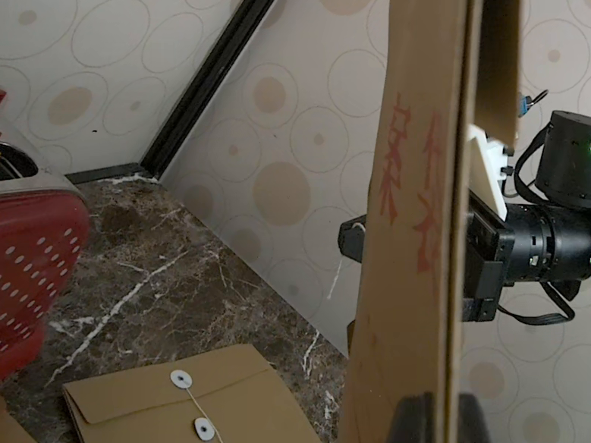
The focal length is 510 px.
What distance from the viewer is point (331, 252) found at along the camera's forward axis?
899 millimetres

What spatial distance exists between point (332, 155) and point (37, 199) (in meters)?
0.490

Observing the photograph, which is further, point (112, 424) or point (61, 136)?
point (61, 136)

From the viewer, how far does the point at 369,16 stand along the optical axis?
79.2 cm

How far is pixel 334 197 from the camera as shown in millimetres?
878

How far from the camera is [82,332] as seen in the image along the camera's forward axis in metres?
0.644

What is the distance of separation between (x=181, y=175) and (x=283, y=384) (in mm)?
429

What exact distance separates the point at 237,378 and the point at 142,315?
0.133 metres

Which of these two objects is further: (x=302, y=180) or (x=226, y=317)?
(x=302, y=180)

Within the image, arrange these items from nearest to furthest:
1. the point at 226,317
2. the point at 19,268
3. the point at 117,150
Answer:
the point at 19,268 < the point at 226,317 < the point at 117,150

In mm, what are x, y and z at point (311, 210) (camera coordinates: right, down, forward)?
(33, -20, 901)

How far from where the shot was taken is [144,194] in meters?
0.880

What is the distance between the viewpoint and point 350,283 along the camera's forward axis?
2.935ft

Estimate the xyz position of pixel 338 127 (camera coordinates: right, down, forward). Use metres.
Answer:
(0.074, -0.146, 0.851)

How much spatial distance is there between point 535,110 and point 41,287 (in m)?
0.625

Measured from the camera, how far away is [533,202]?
369mm

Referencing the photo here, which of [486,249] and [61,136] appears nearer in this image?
[486,249]

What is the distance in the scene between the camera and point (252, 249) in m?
0.963

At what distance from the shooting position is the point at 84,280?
2.299 feet

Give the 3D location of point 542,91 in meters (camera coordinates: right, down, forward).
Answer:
(0.366, -0.179, 0.687)

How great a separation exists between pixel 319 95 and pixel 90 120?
32.5cm

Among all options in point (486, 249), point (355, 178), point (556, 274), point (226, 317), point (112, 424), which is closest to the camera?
point (486, 249)

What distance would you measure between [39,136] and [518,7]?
0.771 meters
